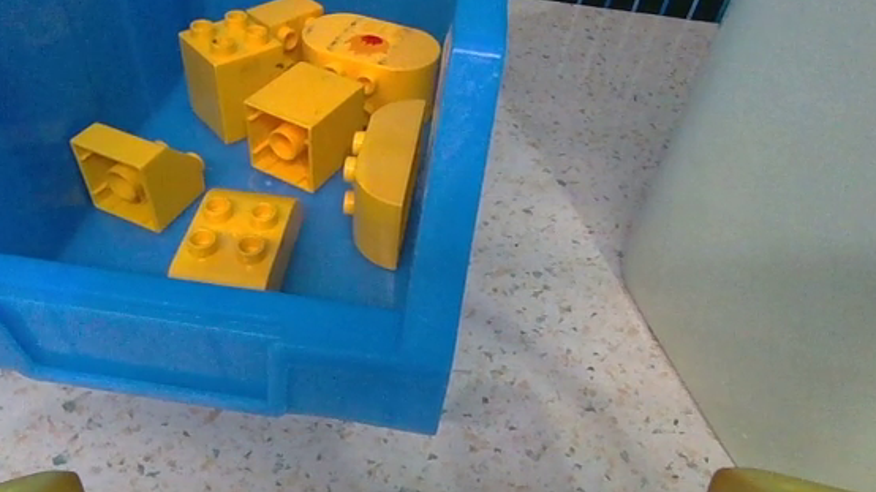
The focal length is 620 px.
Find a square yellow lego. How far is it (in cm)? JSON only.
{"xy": [304, 117], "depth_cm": 23.0}
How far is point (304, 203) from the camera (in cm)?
24.8
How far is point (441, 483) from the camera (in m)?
0.176
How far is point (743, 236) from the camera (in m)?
0.165
